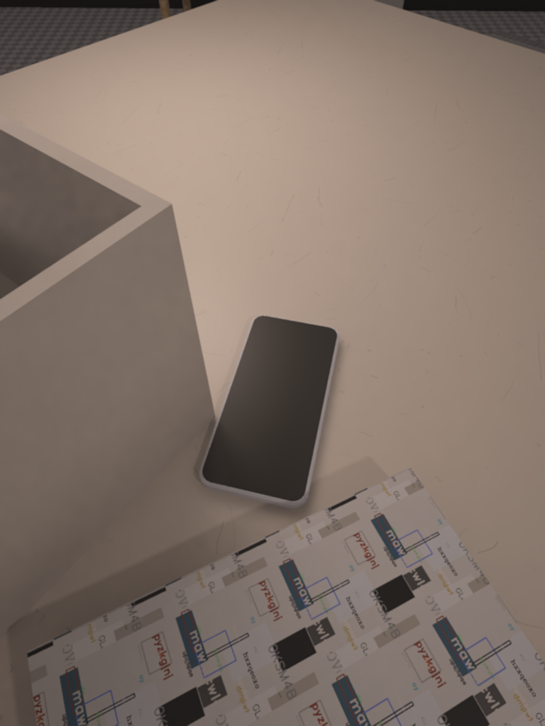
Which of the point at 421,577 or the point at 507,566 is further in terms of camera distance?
the point at 507,566

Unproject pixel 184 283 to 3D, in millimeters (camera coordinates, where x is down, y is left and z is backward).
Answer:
(-36, 41, -217)

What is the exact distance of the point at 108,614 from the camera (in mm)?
224

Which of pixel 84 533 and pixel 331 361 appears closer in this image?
pixel 84 533

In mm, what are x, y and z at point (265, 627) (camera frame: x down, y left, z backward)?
(124, 3, -221)

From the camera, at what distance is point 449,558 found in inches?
9.39

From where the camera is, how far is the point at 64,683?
208mm

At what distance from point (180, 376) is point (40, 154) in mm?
122

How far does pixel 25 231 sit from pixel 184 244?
0.16 meters

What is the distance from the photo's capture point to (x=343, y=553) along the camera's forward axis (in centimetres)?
24.0

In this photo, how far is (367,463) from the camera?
0.992 feet

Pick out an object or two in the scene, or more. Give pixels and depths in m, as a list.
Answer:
- phone [272,412]: 0.315 m

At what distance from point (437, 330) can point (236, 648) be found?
26.1 centimetres

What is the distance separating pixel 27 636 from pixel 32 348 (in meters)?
0.17

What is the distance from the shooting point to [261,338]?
35.2 cm

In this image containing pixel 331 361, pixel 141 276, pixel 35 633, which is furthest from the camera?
pixel 331 361

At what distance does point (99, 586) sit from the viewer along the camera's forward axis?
26.0 centimetres

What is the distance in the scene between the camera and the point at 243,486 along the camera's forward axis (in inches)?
11.22
